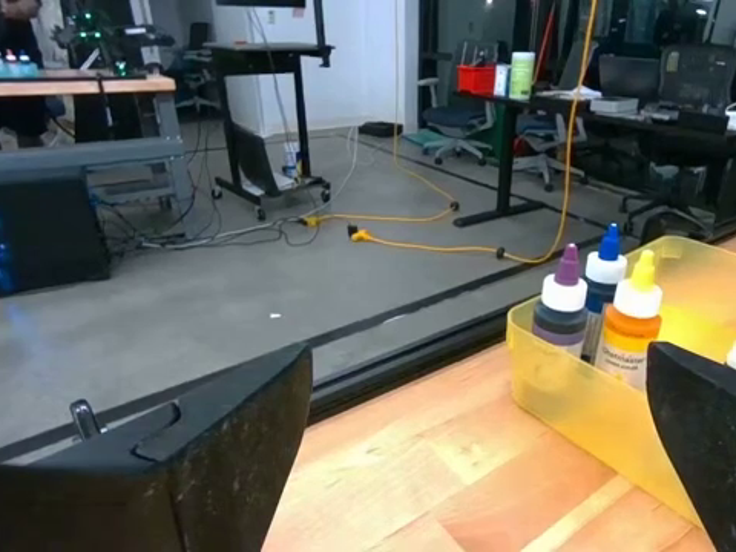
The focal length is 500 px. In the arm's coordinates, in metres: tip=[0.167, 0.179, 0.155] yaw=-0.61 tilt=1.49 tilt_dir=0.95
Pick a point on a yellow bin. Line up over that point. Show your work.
Yellow bin: at (733, 296)
Going straight down, the gripper lands: below the picture
Gap right in the picture ≈ 0.270 m
Gap up in the picture ≈ 0.314 m
Picture right, in the arm's axes = (cos(yaw), sin(yaw)) = (cos(-0.61), sin(-0.61)) = (0.820, -0.573)
Picture up, in the arm's axes = (-sin(yaw), cos(yaw)) = (0.573, 0.820)
Move = gap right * picture right + gap up * picture up = 0.270 * (0.820, -0.573) + 0.314 * (0.573, 0.820) = (0.401, 0.103) m
New position = tip + move = (0.167, 0.179) + (0.401, 0.103) = (0.568, 0.282) m
Distance to move = sqrt(0.401^2 + 0.103^2) = 0.414 m
Lined up before moving (within 0.02 m)? 0.414 >= 0.02, so no
